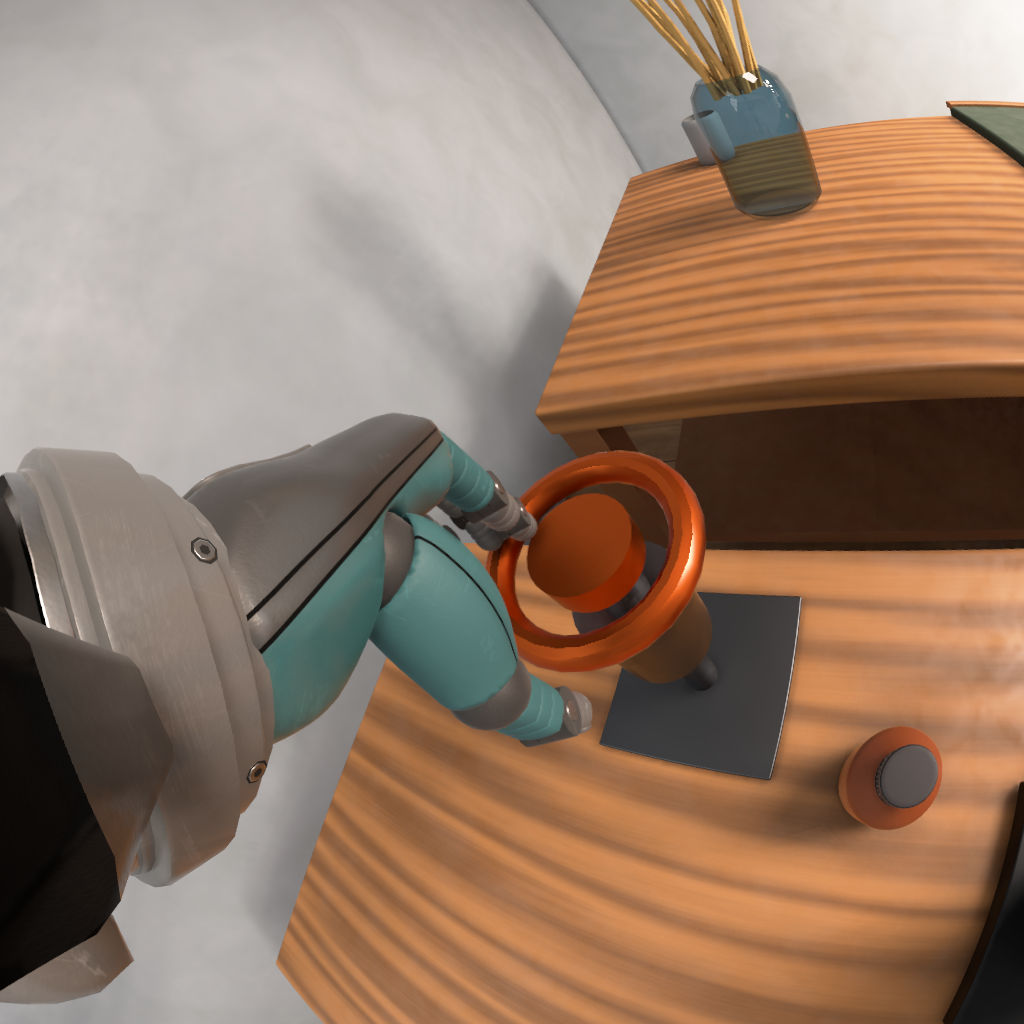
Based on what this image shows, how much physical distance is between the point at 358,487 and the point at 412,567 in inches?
0.73

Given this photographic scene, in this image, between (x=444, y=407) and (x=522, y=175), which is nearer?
(x=444, y=407)

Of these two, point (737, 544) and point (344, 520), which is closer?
point (344, 520)

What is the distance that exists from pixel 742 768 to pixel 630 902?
150 millimetres

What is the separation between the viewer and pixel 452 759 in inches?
18.25

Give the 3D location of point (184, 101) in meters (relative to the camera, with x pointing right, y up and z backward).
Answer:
(-0.724, 0.908, -0.542)

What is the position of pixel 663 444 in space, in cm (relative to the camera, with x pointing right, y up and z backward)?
(50.7, 22.6, -148.4)

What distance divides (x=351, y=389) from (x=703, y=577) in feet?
2.76

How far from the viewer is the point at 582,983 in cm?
24.9

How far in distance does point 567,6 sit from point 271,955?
4.35 m

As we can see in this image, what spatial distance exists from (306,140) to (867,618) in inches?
54.45

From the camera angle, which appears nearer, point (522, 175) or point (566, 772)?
point (566, 772)

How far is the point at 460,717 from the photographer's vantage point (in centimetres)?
10.6

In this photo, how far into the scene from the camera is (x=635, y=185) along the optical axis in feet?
3.55

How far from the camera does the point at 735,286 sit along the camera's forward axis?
24.10 inches

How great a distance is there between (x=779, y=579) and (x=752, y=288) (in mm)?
476

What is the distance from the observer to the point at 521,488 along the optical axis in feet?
4.67

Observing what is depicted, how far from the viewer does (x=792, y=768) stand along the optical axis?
278 mm

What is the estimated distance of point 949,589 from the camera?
0.860 feet

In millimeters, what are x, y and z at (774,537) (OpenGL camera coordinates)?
(545, -53, -855)

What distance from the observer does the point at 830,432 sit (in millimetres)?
866

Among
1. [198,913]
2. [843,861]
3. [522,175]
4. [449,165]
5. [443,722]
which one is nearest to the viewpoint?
[843,861]

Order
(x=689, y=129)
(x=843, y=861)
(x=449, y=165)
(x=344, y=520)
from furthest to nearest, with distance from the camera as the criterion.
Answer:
(x=449, y=165)
(x=689, y=129)
(x=843, y=861)
(x=344, y=520)
